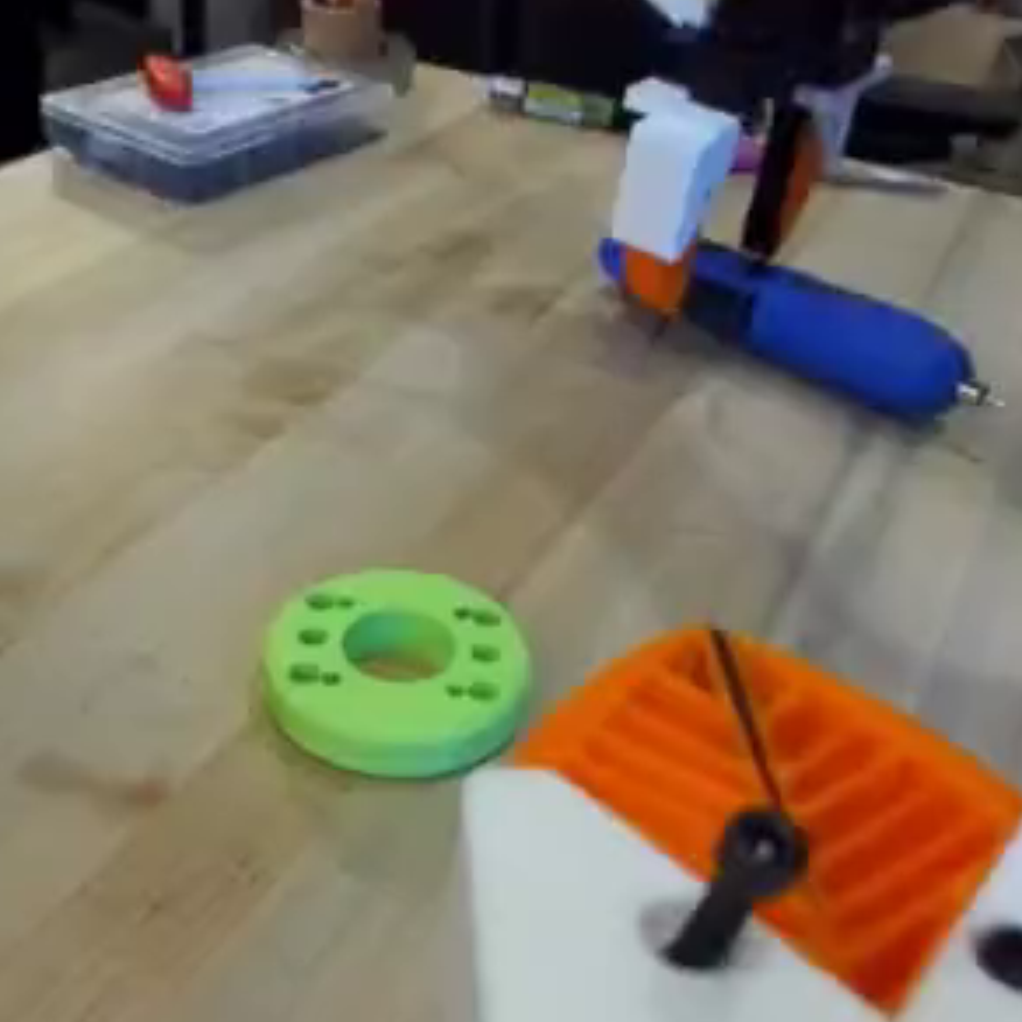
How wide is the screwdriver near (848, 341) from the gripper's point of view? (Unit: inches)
Around 2 in.

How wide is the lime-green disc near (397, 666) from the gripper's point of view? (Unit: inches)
Around 3 in.

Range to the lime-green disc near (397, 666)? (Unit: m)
Around 0.44 m.

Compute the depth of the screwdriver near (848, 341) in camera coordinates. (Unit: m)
Around 0.59 m.

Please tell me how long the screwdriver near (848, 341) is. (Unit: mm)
Around 161 mm.

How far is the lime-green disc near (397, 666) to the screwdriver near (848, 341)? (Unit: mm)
Around 300 mm.

